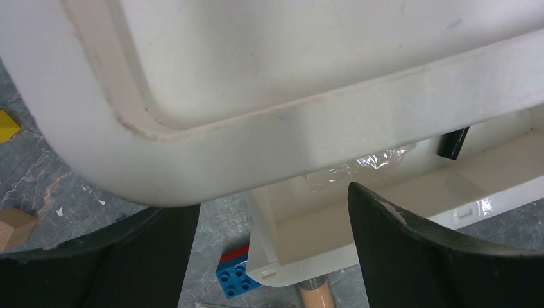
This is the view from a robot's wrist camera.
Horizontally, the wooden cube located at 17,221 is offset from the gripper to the left.
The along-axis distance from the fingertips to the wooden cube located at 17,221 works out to 0.049 meters.
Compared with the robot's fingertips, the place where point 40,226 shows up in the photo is lower.
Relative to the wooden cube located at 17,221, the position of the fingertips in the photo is higher.
